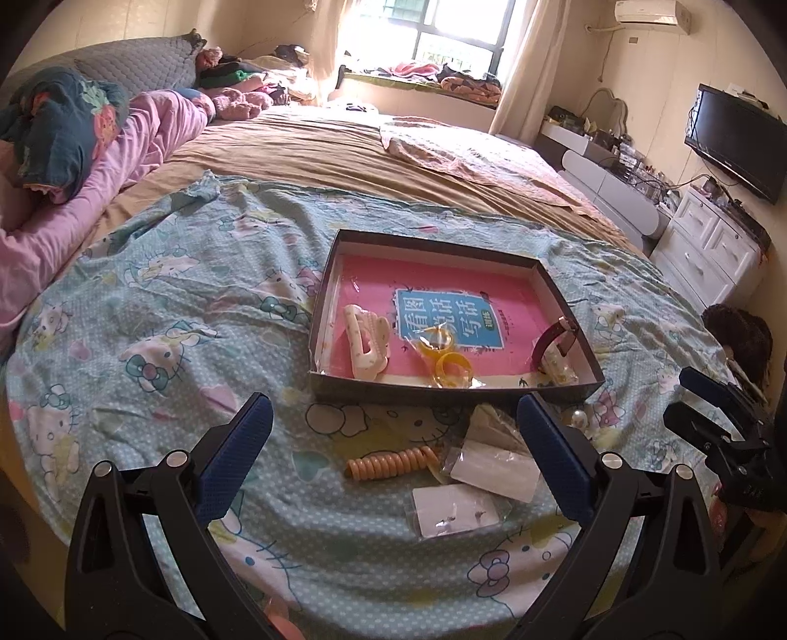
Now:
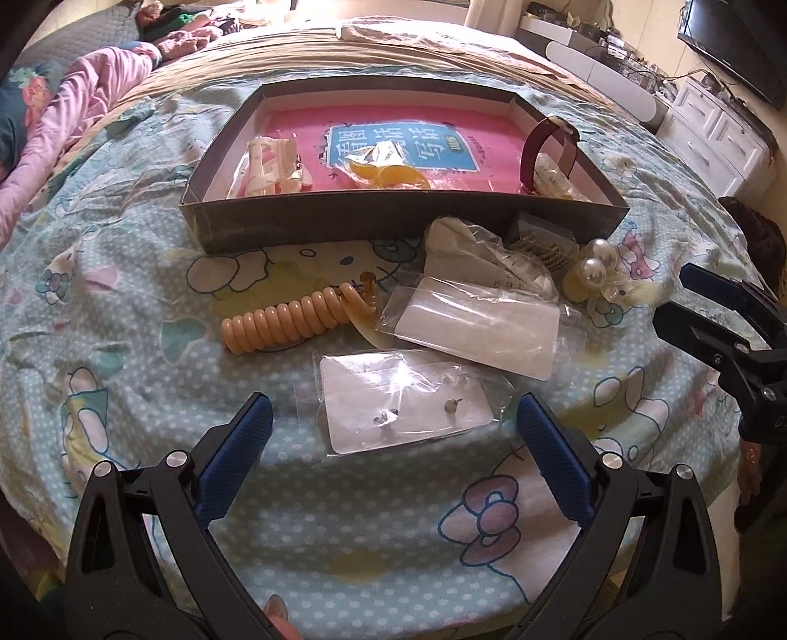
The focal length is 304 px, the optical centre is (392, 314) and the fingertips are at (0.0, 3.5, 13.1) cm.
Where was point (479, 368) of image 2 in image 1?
[494, 496]
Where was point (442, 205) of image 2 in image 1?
[482, 396]
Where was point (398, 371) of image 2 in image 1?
[453, 497]
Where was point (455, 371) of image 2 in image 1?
[482, 497]
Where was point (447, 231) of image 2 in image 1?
[483, 413]
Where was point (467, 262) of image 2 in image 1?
[493, 433]
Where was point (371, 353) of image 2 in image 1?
[438, 486]
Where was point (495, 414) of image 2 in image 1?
[500, 519]
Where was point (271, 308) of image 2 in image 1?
[380, 456]
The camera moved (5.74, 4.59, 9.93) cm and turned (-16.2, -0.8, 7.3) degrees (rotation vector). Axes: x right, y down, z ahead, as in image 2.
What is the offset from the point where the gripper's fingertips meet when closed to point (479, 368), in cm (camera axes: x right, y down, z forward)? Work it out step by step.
Match in image 1: (494, 496)
Lens distortion: too large to triangulate
Depth ≈ 12.0 cm
Right of the camera ≈ 3.6 cm
Down from the camera ≈ 2.2 cm
From the fingertips = (right, down, depth) - fingertips = (3.6, 2.2, 12.0) - (0.0, 3.5, 13.1) = (3.6, -1.3, -1.1) cm
Would closing now pinch that exact spot? maybe
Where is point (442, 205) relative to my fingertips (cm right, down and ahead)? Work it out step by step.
Match in image 1: (482, 396)
Lens distortion: too large to triangulate
Depth ≈ 15.1 cm
Right of the camera ≈ 2.6 cm
Down from the camera ≈ -5.7 cm
From the fingertips = (right, down, depth) - fingertips = (2.6, -5.7, 15.1) - (0.0, 3.5, 13.1) = (2.6, -9.2, 2.0) cm
Would closing now pinch that exact spot? no
